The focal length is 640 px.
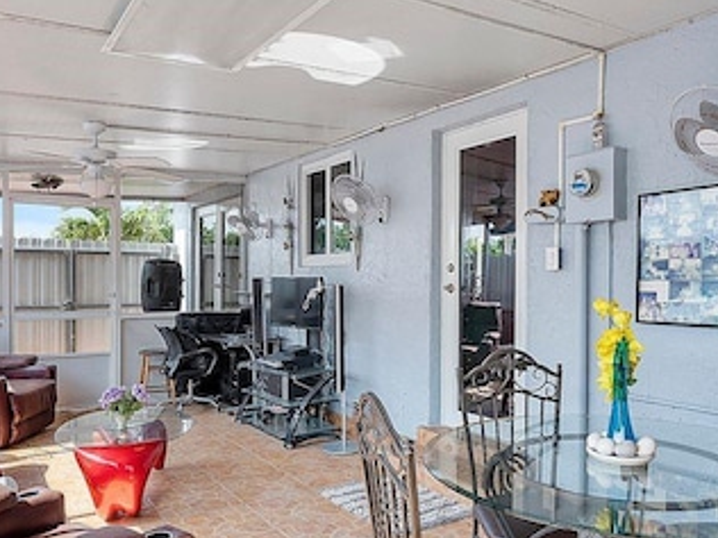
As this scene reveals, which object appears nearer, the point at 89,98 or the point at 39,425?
the point at 89,98

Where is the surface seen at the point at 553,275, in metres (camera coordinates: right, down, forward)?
(1.11, 0.04, 3.58)

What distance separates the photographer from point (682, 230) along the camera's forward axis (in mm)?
2878

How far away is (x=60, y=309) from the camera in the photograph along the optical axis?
689 cm

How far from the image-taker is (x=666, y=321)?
294cm

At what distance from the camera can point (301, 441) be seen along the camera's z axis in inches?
200

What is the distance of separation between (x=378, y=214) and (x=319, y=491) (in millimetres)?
2195

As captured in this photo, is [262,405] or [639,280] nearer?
[639,280]

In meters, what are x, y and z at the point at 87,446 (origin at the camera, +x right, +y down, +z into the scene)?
(-1.38, 0.92, 3.40)

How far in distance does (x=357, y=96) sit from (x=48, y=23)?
6.04ft

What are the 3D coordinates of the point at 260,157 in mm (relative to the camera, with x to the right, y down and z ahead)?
(-948, -1089, 6508)

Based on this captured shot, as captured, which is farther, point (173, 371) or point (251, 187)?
point (251, 187)

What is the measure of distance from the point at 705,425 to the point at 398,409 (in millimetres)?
2633

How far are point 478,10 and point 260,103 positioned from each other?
79.3 inches

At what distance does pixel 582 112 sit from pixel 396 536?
262cm

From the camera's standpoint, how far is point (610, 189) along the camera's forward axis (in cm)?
314

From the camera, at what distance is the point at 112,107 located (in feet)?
15.2

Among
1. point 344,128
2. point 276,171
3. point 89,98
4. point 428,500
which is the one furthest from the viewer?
point 276,171

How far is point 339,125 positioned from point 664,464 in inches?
150

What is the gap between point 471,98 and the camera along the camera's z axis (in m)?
4.24

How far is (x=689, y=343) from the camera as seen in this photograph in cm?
287

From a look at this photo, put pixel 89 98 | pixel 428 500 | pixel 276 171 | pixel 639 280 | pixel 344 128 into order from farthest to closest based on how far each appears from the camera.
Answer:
pixel 276 171 → pixel 344 128 → pixel 89 98 → pixel 428 500 → pixel 639 280

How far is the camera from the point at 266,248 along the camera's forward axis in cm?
715
